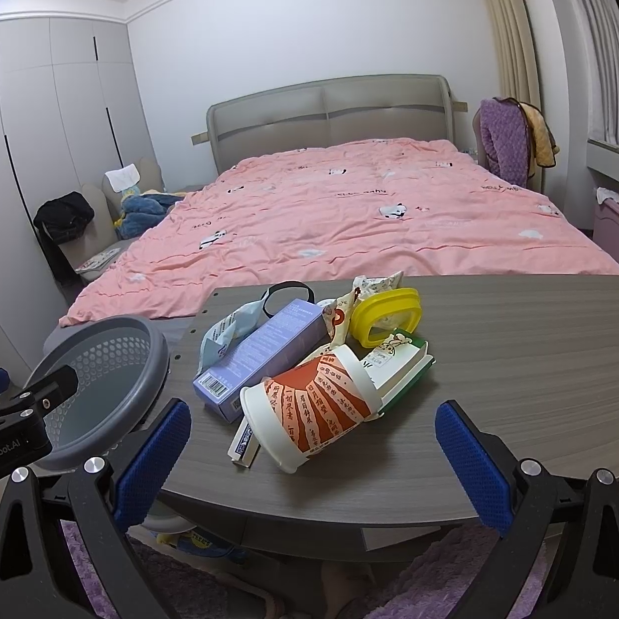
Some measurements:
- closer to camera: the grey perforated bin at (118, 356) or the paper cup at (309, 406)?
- The closer one is the paper cup.
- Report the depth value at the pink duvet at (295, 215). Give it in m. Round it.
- It's 0.94 m away.
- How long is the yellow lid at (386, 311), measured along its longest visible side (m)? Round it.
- About 0.07 m, I think.
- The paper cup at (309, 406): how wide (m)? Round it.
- I'd put it at 0.06 m.
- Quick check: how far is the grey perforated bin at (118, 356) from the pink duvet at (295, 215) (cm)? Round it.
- Roughly 69 cm.
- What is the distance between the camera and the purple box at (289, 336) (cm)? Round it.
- Looks like 30 cm.
